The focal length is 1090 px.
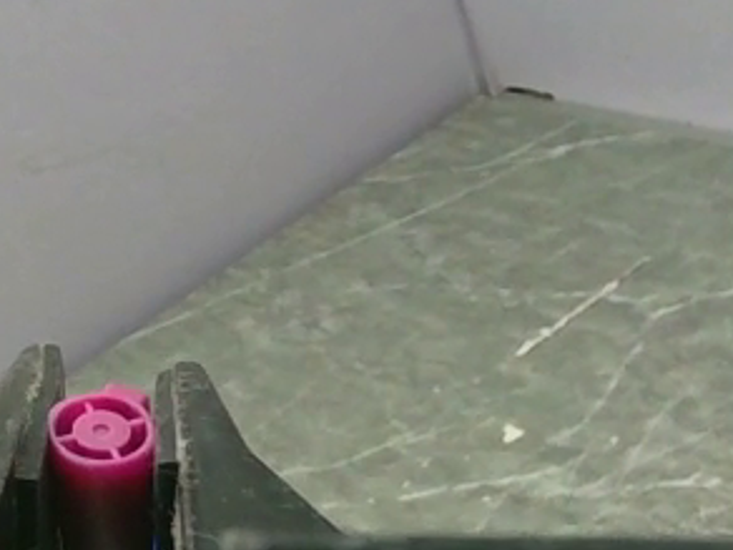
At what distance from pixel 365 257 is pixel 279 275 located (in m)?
0.068

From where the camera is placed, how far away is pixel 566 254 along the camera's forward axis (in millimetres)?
726

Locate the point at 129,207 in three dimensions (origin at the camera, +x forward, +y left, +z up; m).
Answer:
(0.818, 0.183, 0.052)

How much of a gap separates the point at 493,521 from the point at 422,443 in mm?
76

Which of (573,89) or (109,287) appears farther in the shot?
(573,89)

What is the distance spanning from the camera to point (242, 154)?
86.4 centimetres

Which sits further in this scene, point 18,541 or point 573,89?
point 573,89

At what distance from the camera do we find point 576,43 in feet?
2.865

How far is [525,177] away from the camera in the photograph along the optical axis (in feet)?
2.699

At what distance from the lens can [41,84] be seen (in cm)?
75.3

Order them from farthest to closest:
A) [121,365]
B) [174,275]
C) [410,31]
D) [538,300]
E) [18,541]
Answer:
[410,31], [174,275], [121,365], [538,300], [18,541]

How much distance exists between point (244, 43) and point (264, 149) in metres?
0.087

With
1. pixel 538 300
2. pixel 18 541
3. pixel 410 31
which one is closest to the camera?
pixel 18 541

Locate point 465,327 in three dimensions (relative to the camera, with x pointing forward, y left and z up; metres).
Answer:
(0.696, -0.057, -0.032)

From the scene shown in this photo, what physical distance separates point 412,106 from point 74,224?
0.317 meters

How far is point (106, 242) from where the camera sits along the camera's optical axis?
81.5 centimetres

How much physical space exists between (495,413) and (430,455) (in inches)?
1.71

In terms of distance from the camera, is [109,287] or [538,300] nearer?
[538,300]

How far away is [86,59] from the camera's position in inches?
30.21

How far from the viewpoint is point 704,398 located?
58.5cm

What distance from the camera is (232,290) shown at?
82.7 cm

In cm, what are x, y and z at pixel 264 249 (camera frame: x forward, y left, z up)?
(86.1, 8.3, 2.0)

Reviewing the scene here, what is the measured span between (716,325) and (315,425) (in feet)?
0.748
